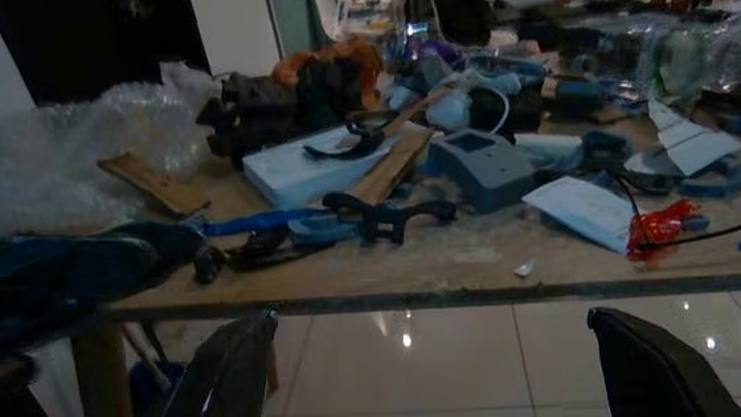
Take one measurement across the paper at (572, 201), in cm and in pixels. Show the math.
Actual size ≈ 8.2 cm
Edge pixels: (542, 186), (629, 230)
Size in the image = sqrt((629 - 542)^2 + (230 - 186)^2) = 97 px
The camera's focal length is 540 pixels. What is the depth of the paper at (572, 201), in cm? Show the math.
Depth = focal length * actual size / size in the image = 540 * 8.2 / 97 = 45.6 cm
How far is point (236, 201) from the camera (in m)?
0.555
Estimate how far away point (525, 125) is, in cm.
60.5
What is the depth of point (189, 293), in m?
0.402
